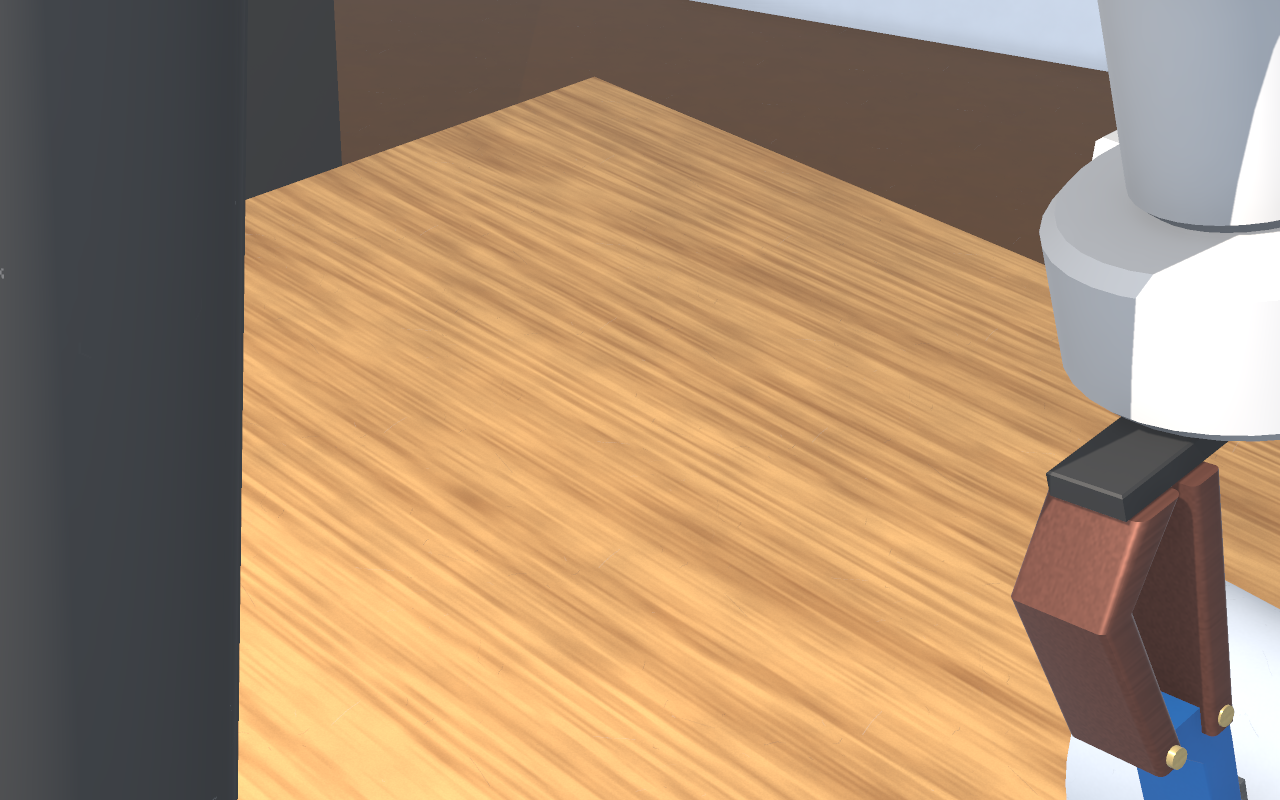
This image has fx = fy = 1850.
Q: From where this photo was taken, how far away is the surface at (745, 221)?
(A) 536 millimeters
(B) 2447 millimeters
(C) 1145 millimeters
A: C
Q: From where this photo was taken, how far away is the surface at (1006, 565)?
(A) 1979 millimeters
(B) 856 millimeters
(C) 1302 millimeters
(D) 563 millimeters
A: B
Q: From where this photo was taken, how far away is the surface at (784, 26)?
(A) 1843 millimeters
(B) 3768 millimeters
A: B
Q: From where this photo was taken, how far away is the surface at (1050, 241)?
(A) 183 millimeters
(B) 94 millimeters
(C) 359 millimeters
(D) 48 millimeters
A: C
Q: From where this photo was taken, how far away is the surface at (40, 1)?
(A) 829 millimeters
(B) 429 millimeters
(C) 115 millimeters
(D) 222 millimeters
A: D
